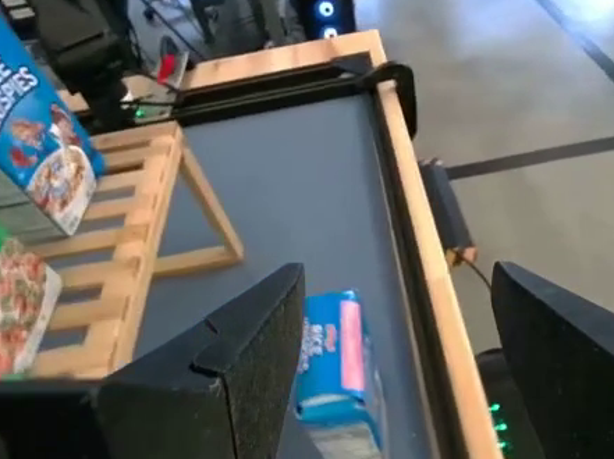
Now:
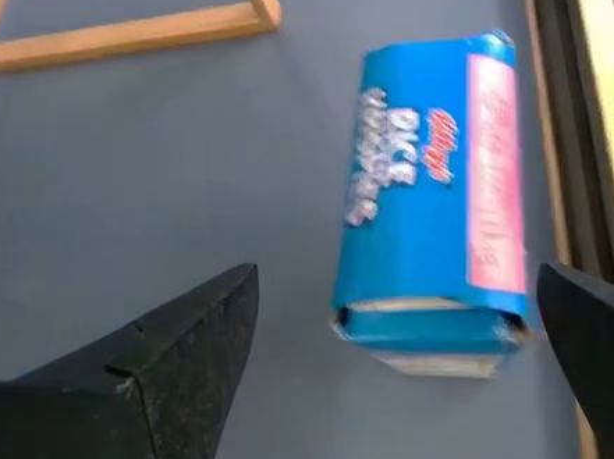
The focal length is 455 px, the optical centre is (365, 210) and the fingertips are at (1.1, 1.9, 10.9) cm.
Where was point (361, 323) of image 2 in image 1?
[305, 411]
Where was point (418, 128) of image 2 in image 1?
[322, 332]
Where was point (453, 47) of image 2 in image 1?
[335, 297]
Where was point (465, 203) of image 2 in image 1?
[340, 359]
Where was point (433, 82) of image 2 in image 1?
[328, 313]
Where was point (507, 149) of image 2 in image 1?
[356, 338]
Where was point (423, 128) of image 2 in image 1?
[324, 332]
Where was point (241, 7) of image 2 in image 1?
[219, 249]
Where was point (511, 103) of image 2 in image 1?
[358, 320]
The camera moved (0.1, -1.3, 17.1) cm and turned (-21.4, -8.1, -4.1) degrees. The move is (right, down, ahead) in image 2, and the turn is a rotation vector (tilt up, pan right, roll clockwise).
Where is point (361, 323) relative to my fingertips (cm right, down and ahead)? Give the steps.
In image 1: (305, 411)
Lens distortion: small
Corrected for the turn = (305, 411) rotated by (21.4, 8.1, 4.1) degrees = (366, 226)
Shift in y = 226 - 323 = -97 px
Pixels from centre = 226 - 210 = 16 px
Depth = (focal length * move down - pixels from centre * move ahead) / shift = (455 * (-1.3) - 16 * 17.1) / (-97) = (-591.5 - 273.6) / (-97) = -865.1 / (-97) = 8.9 cm
Right of the camera = (x - centre x) * depth / focal length = (361 - 365) * 8.9 / 455 = -0.1 cm
Down from the camera = (y - centre y) * depth / focal length = (323 - 210) * 8.9 / 455 = 2.2 cm
Offset = (right, down, depth) - fingertips = (-0.1, 2.2, 8.9) - (1.1, 1.9, 10.9) = (-1.2, 0.3, -2.0) cm
Is that point where the fingertips would close? yes
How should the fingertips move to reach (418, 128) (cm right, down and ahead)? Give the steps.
In image 1: (322, 332)
Lens distortion: small
Corrected for the turn = (322, 332) rotated by (21.4, 8.1, 4.1) degrees = (385, 158)
Shift in x = 385 - 418 = -33 px
Pixels from centre = 385 - 365 = 20 px
Depth = (focal length * move right - pixels from centre * move ahead) / shift = (455 * 0.1 - 20 * 17.1) / (-33) = (45.5 - 342) / (-33) = -296.5 / (-33) = 9.0 cm
Right of the camera = (x - centre x) * depth / focal length = (418 - 365) * 9.0 / 455 = 1.0 cm
Down from the camera = (y - centre y) * depth / focal length = (128 - 210) * 9.0 / 455 = -1.6 cm
Offset = (right, down, depth) - fingertips = (1.0, -1.6, 9.0) - (1.1, 1.9, 10.9) = (-0.1, -3.5, -1.9) cm
Is that point where the fingertips would close? no
